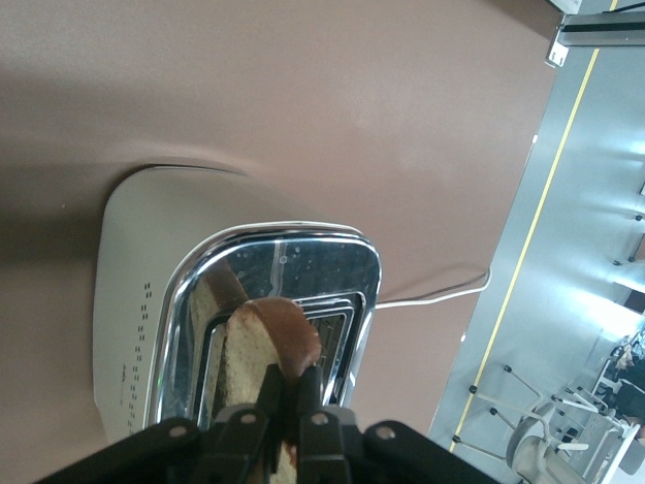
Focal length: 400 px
The surface at [57, 253] vs the brown-crusted square bread slice at [264, 341], which is nearer the lens?
[A] the surface at [57, 253]
[B] the brown-crusted square bread slice at [264, 341]
B

i need the depth for the surface at [126, 320]
[A] 25 centimeters
[B] 12 centimeters
A

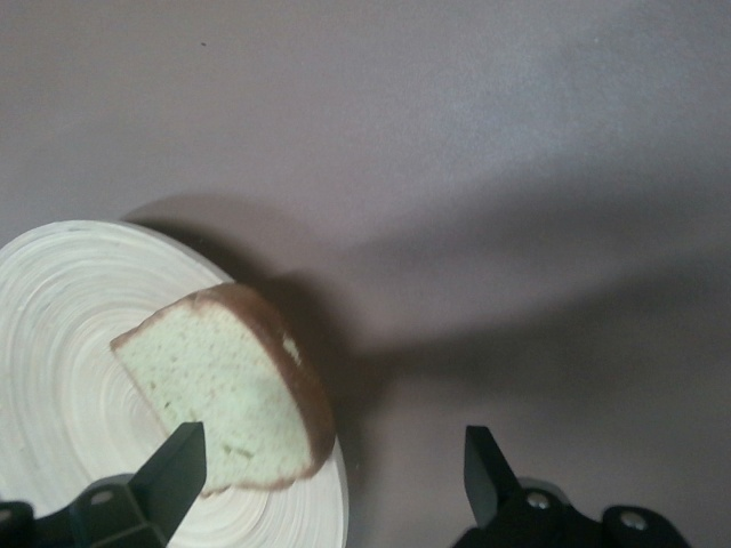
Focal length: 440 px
The surface at [689, 102] vs the plate at [57, 344], which is nearer the lens?
[A] the surface at [689, 102]
[B] the plate at [57, 344]
A

i need the depth for the slice at [230, 394]
[A] 71 centimeters
[B] 22 centimeters
[C] 48 centimeters
[D] 33 centimeters
B

